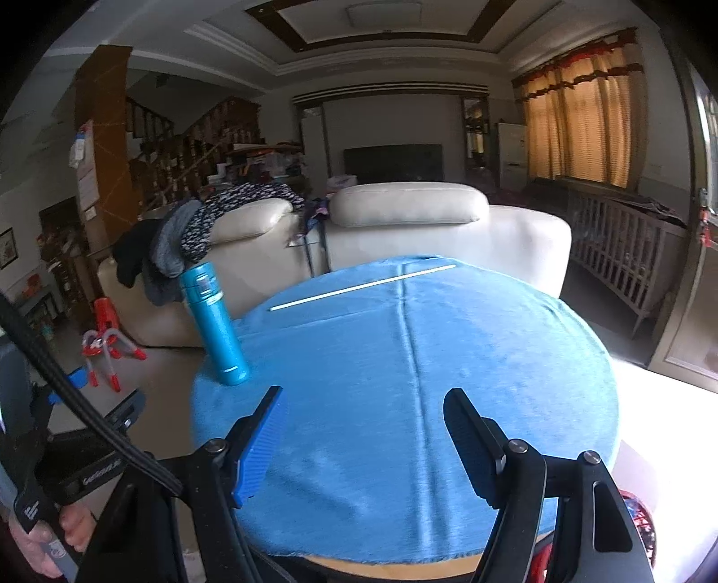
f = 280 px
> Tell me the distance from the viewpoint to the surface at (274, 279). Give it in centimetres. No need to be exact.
100 centimetres or so.
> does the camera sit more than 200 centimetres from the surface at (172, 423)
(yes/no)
No.
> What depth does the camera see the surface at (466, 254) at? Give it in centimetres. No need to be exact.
I'd say 87 centimetres.
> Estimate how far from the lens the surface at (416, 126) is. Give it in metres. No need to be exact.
The camera is 3.83 metres from the surface at (416, 126).
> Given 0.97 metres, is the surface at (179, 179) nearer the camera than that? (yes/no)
No.
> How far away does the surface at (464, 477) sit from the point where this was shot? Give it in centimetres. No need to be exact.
It's about 28 centimetres away.
